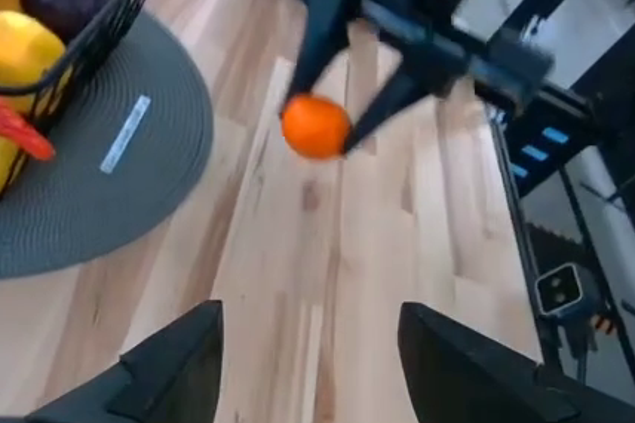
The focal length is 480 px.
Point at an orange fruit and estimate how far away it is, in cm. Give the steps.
Position in the image: (318, 125)
Endpoints: (282, 115), (345, 137)
Size in the image = √((345 - 282)² + (137 - 115)²) = 67 px
Actual size ≈ 4.2 cm
Depth = focal length · actual size / size in the image = 480 · 4.2 / 67 = 30.1 cm
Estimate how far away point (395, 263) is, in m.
0.435
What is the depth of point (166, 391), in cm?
6.6
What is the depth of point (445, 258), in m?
0.468
